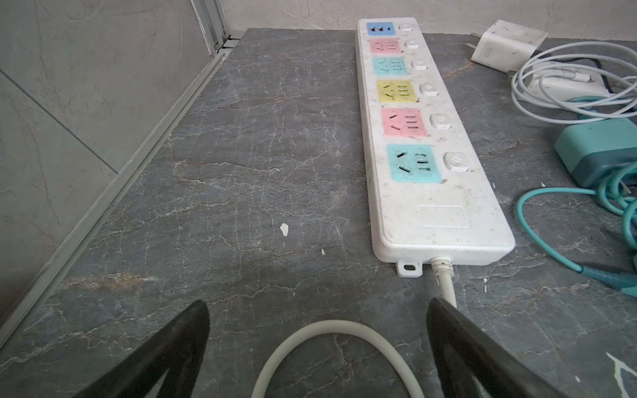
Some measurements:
Input: Can you measure the white power strip at (x=430, y=192) to the spot at pixel (x=272, y=215)? (Unit: centimeters) Leave out the unit.
Output: 11.8
Input: Need the closer of the floor at (x=241, y=171) and the white power strip at (x=430, y=192) to the camera.
Output: white power strip
Input: What's farther from the viewpoint: the spot at pixel (x=172, y=342) or the spot at pixel (x=427, y=207)?
Output: spot at pixel (x=427, y=207)
